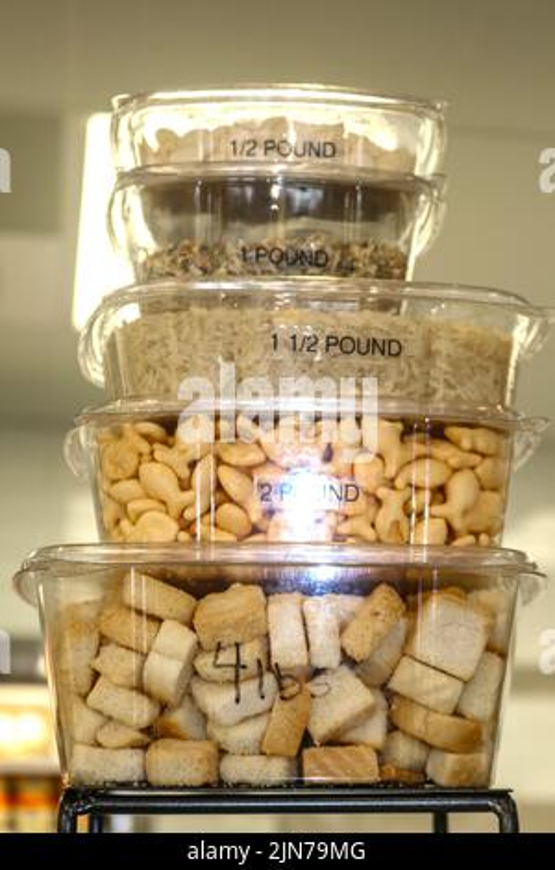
Prompt: What's the distance from my viewpoint to the metal stand at x=283, y=802, in mm? Return JSON.
Response: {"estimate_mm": 1029}

Prompt: Need depth of the tan bread cube at x=435, y=726 from the camera. Use mm. Return JSON.
Response: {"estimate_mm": 1046}

Prompt: What's the distance to the transparent lid at x=272, y=559 from the camera position, in mm? Return JSON.
Response: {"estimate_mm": 1037}

Prompt: please estimate depth for the clear plastic container at x=278, y=663
Use mm. Return JSON.
Response: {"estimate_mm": 1030}

Prompt: Depth estimate for the granola in container at x=272, y=223, please. Use mm. Return JSON.
Response: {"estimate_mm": 1096}

